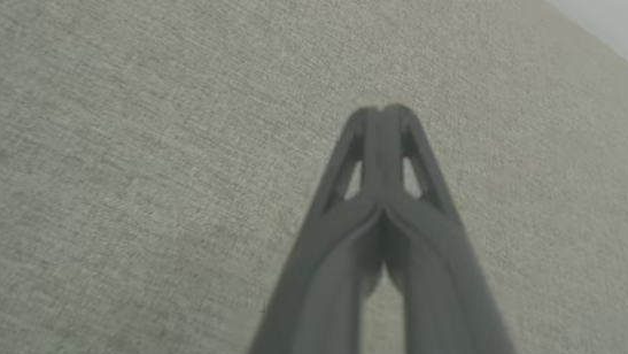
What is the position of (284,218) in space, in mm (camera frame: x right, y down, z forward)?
(-10, 14, 208)

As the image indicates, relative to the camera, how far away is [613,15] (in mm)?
608

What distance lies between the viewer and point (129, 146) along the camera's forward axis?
194mm

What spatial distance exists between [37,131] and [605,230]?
270 mm

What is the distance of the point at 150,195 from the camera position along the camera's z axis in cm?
19.1

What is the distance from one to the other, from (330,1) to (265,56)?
0.058 m

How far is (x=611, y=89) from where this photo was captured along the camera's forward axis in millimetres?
395

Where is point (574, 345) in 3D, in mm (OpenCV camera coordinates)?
(115, 75, 249)

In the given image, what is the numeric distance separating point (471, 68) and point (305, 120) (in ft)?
0.401

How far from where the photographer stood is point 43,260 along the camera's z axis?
17.1 centimetres

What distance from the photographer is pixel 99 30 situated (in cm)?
20.6

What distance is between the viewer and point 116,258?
17.9 cm

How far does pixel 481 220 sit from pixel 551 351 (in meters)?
0.062

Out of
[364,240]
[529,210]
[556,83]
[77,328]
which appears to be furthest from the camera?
[556,83]

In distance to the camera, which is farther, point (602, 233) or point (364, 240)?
point (602, 233)

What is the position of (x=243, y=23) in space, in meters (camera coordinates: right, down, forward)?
(-0.030, -0.065, 0.239)

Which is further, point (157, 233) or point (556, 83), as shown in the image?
point (556, 83)

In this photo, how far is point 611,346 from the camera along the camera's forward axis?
0.259 meters

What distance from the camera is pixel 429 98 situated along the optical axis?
27.4cm

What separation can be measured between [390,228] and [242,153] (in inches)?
5.35

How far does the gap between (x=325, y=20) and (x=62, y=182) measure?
13.7cm

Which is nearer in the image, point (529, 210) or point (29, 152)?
point (29, 152)

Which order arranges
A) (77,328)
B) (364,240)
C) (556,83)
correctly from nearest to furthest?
(364,240) → (77,328) → (556,83)
